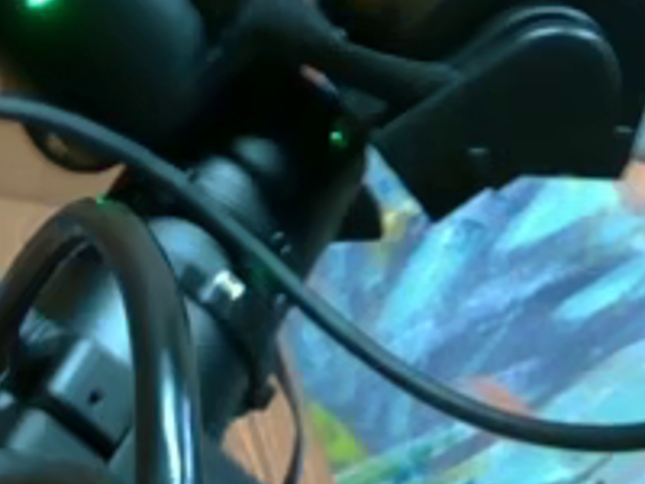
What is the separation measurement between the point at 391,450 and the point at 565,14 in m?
0.941

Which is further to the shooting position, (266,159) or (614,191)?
(614,191)

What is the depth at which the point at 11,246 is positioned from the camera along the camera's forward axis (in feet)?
2.634

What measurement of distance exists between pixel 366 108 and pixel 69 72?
0.070 metres

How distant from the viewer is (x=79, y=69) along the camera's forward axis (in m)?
0.234

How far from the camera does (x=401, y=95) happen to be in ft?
0.805

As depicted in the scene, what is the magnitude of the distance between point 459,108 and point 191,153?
0.065 m

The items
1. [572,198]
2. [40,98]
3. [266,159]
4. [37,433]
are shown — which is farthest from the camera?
[572,198]

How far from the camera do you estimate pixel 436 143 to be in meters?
0.249

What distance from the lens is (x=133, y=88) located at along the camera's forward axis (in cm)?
24.0

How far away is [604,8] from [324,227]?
0.086m

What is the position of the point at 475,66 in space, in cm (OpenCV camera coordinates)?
(3.4, -4.0, 24.5)

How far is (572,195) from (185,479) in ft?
3.194

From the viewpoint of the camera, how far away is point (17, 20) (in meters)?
0.225

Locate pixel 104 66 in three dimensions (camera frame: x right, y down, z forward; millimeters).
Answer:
(-50, -40, 235)

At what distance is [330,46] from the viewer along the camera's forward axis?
250mm

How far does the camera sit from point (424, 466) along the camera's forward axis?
46.05 inches

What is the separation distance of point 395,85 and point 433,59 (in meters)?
0.012

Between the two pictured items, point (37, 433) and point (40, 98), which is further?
point (40, 98)

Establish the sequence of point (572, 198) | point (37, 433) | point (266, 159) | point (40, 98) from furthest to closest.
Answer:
point (572, 198)
point (266, 159)
point (40, 98)
point (37, 433)

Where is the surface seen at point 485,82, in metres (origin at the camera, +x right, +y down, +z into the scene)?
(0.036, -0.037, 0.246)

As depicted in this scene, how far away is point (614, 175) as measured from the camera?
282 millimetres
